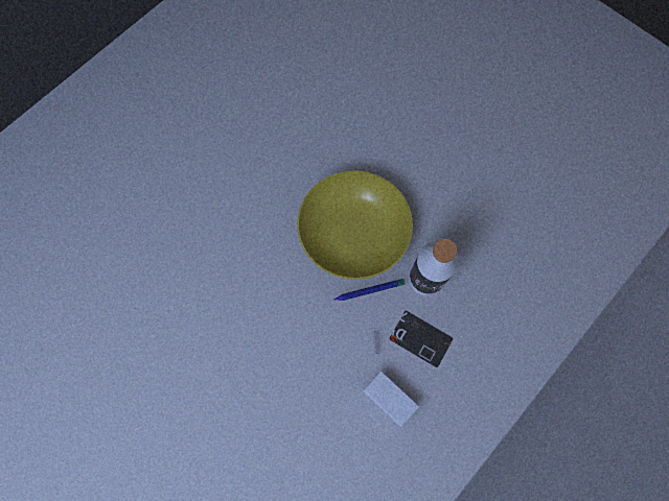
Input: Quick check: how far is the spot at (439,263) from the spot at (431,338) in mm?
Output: 160
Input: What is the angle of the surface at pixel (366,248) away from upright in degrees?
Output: 89
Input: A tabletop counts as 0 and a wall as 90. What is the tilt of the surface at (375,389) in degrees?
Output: 1
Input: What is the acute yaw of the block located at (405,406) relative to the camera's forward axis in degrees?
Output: 48
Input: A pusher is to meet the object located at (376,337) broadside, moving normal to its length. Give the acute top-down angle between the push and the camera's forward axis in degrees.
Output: 87
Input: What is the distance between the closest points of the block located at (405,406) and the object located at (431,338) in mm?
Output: 51
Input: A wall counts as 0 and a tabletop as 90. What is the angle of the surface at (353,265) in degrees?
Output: 57
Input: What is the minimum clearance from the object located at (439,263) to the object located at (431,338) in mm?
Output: 34
